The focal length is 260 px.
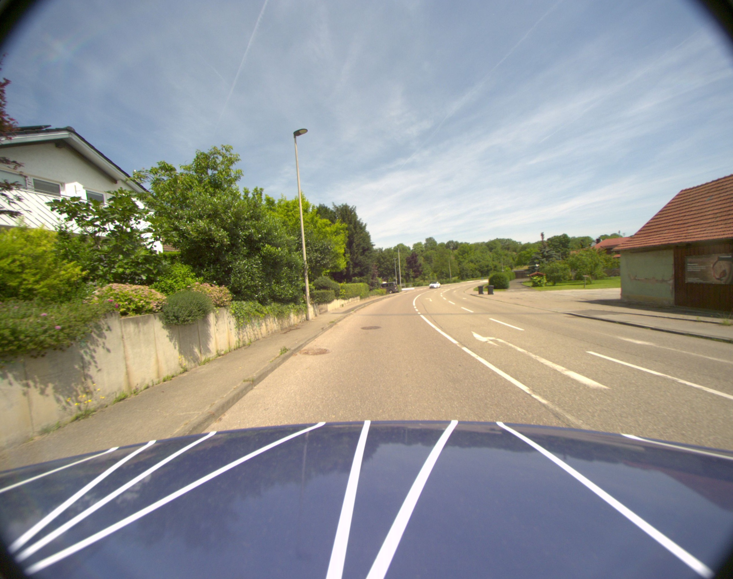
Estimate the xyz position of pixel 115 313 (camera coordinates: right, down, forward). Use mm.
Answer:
(-3711, 313, 3788)

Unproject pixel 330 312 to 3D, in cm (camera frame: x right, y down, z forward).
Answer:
(-232, 127, 1595)

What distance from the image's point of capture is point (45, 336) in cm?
265

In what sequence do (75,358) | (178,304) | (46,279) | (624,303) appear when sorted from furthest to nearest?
(624,303) > (178,304) > (46,279) > (75,358)

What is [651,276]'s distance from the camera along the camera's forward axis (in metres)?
16.8

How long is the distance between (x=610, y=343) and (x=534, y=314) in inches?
291

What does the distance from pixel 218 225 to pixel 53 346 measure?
4.32 metres

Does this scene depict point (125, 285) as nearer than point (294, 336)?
Yes

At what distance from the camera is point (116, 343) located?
348cm

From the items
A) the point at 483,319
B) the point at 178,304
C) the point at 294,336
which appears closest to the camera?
the point at 178,304

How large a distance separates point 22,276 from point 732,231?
2386 cm

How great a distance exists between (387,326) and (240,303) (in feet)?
20.7

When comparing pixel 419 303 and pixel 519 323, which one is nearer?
pixel 519 323

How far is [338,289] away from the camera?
17507 millimetres

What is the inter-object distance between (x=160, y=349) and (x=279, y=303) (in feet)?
16.5

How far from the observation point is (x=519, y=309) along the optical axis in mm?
16913

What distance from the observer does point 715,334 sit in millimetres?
7399

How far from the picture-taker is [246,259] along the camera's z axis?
733 cm

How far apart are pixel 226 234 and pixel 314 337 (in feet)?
12.9

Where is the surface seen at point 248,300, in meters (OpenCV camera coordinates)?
(-3.29, 0.22, 7.12)

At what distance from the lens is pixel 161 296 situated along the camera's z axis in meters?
5.38

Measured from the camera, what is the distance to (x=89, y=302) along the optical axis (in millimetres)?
3801
